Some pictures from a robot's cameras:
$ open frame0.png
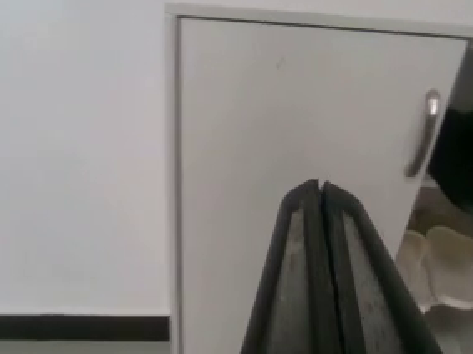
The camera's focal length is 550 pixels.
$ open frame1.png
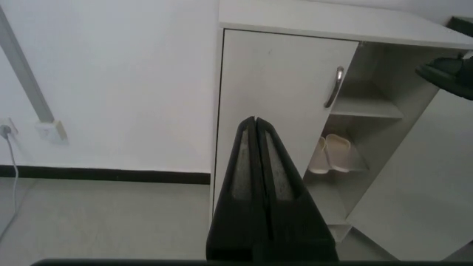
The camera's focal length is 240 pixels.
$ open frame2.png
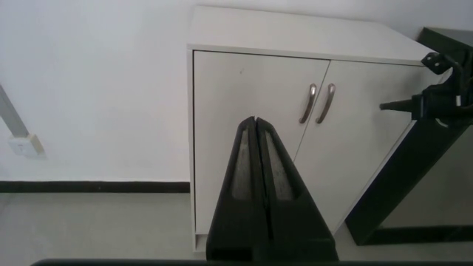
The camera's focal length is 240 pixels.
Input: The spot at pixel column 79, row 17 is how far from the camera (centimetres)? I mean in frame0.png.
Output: 66.5 cm
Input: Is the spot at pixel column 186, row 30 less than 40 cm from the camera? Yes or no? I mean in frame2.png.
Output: no
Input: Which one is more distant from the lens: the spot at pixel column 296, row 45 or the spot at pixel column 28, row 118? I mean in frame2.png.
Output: the spot at pixel column 28, row 118
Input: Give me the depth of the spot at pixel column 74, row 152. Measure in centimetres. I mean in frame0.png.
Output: 76.3 cm
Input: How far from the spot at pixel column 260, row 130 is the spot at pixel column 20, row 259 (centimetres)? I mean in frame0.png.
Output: 57.4 cm
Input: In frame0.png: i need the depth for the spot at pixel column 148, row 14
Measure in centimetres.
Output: 66.4 cm
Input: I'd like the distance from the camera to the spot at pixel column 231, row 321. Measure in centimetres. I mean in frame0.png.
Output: 58.2 cm
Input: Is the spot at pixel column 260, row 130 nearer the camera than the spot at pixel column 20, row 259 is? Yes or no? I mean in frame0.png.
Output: yes
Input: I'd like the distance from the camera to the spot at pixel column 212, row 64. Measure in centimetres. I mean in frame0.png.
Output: 41.4 cm
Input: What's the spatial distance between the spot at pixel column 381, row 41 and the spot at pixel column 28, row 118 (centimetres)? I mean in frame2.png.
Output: 94.4 cm
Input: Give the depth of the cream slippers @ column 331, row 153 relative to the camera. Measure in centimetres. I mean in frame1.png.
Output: 72.6 cm
